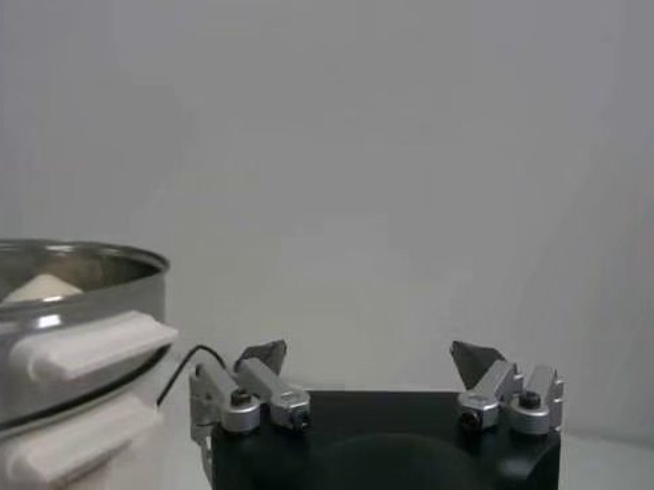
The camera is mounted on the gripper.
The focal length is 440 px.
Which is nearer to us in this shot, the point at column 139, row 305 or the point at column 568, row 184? point at column 139, row 305
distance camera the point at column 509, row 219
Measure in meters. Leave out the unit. 0.564
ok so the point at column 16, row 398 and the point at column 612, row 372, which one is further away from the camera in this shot point at column 612, row 372
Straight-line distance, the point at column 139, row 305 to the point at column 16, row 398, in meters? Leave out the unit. 0.092
